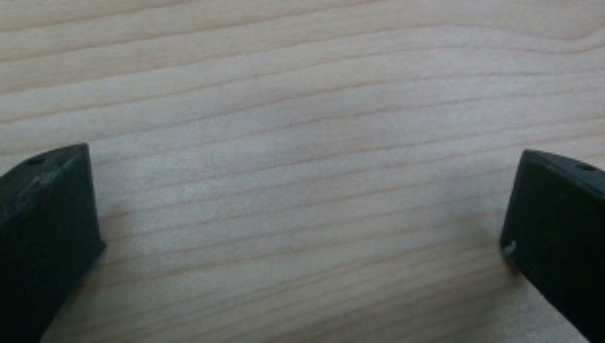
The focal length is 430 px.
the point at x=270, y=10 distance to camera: 124 mm
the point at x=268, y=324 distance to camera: 92 mm
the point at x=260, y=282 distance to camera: 95 mm
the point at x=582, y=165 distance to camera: 82 mm
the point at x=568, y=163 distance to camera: 82 mm
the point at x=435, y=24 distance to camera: 128 mm
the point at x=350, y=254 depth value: 100 mm
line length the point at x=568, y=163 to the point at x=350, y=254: 46 mm
